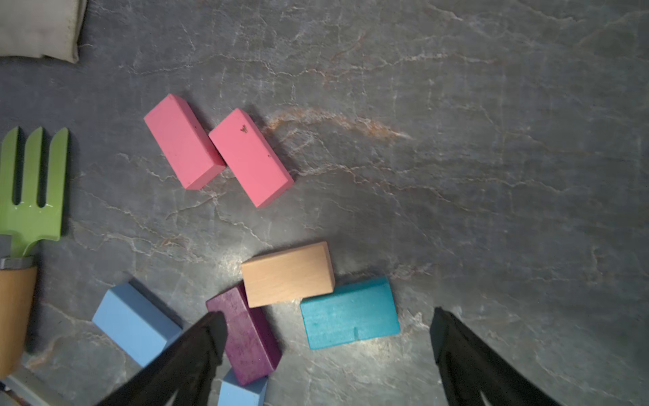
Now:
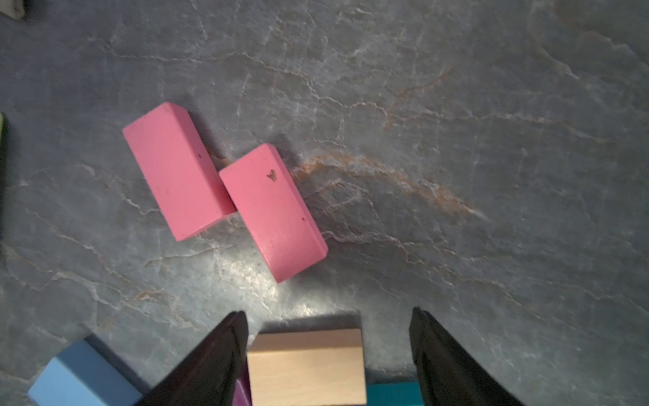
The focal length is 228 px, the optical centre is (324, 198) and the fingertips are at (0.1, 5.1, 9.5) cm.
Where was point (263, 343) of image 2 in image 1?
[253, 259]
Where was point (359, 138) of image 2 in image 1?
[306, 96]
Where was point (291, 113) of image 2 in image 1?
[257, 88]
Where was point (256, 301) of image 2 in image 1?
[246, 232]
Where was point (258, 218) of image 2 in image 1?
[238, 162]
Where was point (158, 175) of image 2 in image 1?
[168, 144]
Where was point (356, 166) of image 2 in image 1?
[307, 117]
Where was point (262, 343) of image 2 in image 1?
[253, 259]
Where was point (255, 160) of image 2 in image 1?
[231, 121]
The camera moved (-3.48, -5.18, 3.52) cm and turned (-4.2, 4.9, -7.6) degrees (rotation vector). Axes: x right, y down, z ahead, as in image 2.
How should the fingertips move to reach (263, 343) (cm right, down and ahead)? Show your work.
Same point in image 1: (253, 259)
Lens distortion: small
With the camera's turn undone = (253, 259) rotated by (4.2, -4.9, 7.6) degrees = (226, 232)
Disparity in y = 232 − 343 = -111 px
Pixels from centre = 232 − 198 = 34 px
Depth = (focal length × move down − pixels from centre × move ahead) / disparity = (228 × (-5.18) − 34 × 3.52) / (-111) = (-1181.04 − 119.68) / (-111) = -1300.72 / (-111) = 11.7 cm
Right of the camera ≈ -3.2 cm
Down from the camera ≈ 6.9 cm
From the fingertips = (right, down, depth) − fingertips = (-3.2, 6.9, 11.7) − (0.1, 5.1, 9.5) = (-3.3, 1.8, 2.2) cm
Between the fingers? no
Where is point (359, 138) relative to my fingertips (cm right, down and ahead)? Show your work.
Same point in image 1: (306, 96)
Lens distortion: small, but non-square pixels can throw off triangulation
Depth ≈ 12.1 cm
Right of the camera ≈ 1.8 cm
Down from the camera ≈ -3.0 cm
From the fingertips = (right, down, depth) − fingertips = (1.8, -3.0, 12.1) − (0.1, 5.1, 9.5) = (1.7, -8.1, 2.6) cm
Between the fingers? no
